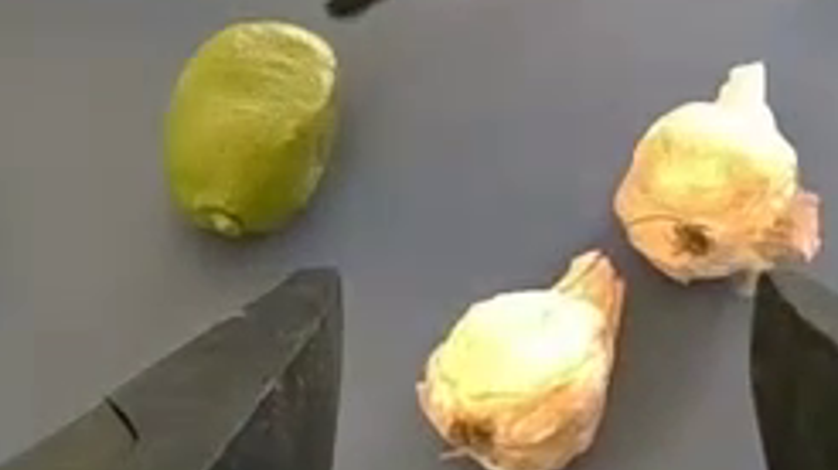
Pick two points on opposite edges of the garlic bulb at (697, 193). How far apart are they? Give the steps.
Physical span: about 4.2 cm
Opposite edges: (624, 224), (794, 154)
Apparent span = sqrt((794 - 624)^2 + (224 - 154)^2) = 184 px
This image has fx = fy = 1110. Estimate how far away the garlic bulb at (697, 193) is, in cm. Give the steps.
Distance from the camera = focal length * physical span / apparent span = 1110 * 4.2 / 184 = 25.3 cm
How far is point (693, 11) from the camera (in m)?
0.326
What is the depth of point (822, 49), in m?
0.317
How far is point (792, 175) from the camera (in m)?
0.246
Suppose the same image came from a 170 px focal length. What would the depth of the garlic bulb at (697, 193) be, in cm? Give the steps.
Distance from the camera = focal length * physical span / apparent span = 170 * 4.2 / 184 = 3.9 cm
